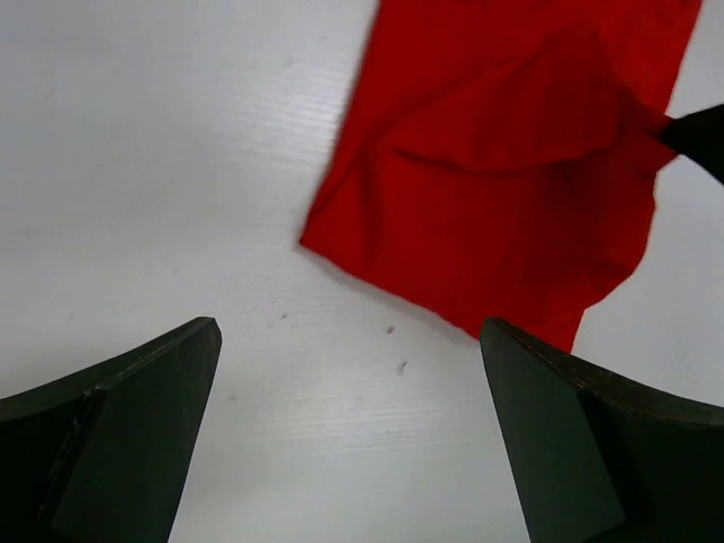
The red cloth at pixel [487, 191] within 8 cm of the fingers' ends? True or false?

false

